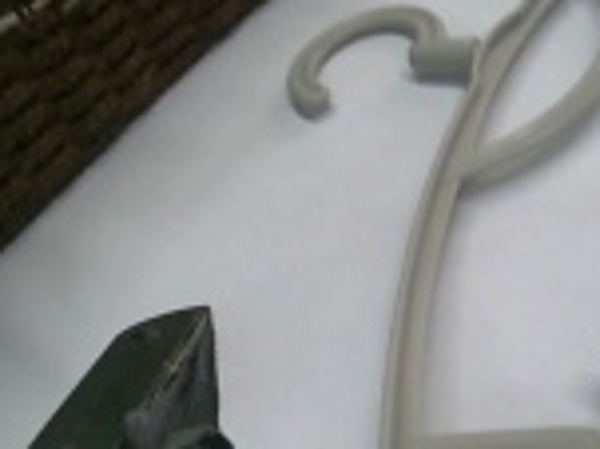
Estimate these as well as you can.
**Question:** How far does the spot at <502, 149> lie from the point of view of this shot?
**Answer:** 0.272 m

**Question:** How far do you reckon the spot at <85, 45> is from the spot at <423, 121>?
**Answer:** 0.137 m

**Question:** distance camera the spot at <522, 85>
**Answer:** 0.302 m

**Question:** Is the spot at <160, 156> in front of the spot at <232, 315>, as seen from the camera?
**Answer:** no

